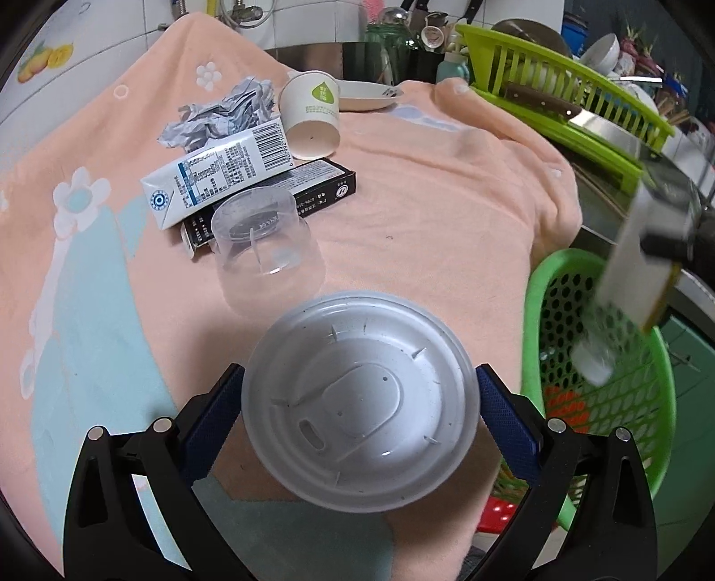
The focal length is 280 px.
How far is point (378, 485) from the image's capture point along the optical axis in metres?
0.082

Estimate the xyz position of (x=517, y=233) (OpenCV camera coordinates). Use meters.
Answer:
(0.127, -0.045, 0.189)

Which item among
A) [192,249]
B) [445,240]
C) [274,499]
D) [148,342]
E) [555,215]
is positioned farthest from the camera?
[555,215]

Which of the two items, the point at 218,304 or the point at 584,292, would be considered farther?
the point at 584,292

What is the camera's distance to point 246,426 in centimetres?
8.9

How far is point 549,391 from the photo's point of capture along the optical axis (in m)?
0.326

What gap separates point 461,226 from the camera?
0.188 meters

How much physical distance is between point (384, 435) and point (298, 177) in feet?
0.586

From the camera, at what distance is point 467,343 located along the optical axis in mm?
135

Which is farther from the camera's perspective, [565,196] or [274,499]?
[565,196]

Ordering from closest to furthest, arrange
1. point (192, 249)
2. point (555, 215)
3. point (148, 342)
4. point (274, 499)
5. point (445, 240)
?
point (274, 499), point (148, 342), point (192, 249), point (445, 240), point (555, 215)

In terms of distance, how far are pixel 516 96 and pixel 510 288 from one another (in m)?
0.343

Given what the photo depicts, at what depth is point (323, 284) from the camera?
0.156 m

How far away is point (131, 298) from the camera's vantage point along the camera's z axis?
148mm

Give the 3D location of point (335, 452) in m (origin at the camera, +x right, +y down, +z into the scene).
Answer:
(-0.009, 0.062, 0.093)

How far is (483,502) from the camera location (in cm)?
8.8

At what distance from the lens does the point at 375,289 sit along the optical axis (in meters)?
0.154

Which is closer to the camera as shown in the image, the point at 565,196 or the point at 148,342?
the point at 148,342

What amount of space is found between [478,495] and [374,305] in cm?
10.1

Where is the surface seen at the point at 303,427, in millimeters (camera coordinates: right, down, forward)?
(-21, 54, 98)

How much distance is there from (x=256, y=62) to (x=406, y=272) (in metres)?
0.427

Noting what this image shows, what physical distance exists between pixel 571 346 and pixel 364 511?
35.2cm

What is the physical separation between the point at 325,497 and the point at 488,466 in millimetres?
74
